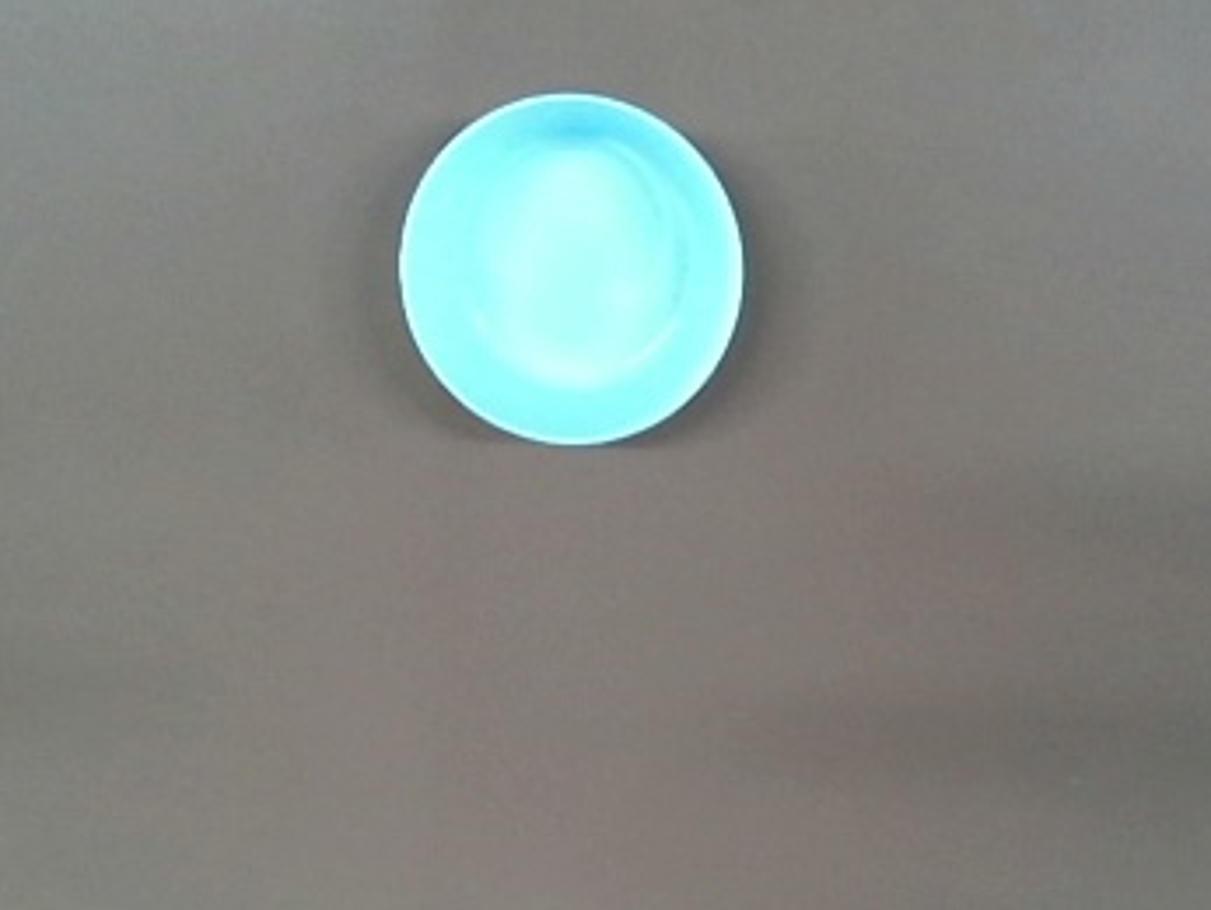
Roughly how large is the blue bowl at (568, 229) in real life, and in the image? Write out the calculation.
Actual size ~ 12.1 cm
Opposite edges: (570, 96), (570, 442)
Size in pixels = 442 - 96 = 346 px
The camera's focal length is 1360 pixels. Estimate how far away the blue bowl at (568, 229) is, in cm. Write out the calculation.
Depth = focal length * actual size / size in pixels = 1360 * 12.1 / 346 = 47.6 cm
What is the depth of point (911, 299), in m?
0.518
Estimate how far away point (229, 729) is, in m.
0.571
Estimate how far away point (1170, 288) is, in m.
0.517
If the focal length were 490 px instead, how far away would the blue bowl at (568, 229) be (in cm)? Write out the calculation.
Depth = focal length * actual size / size in pixels = 490 * 12.1 / 346 = 17.1 cm
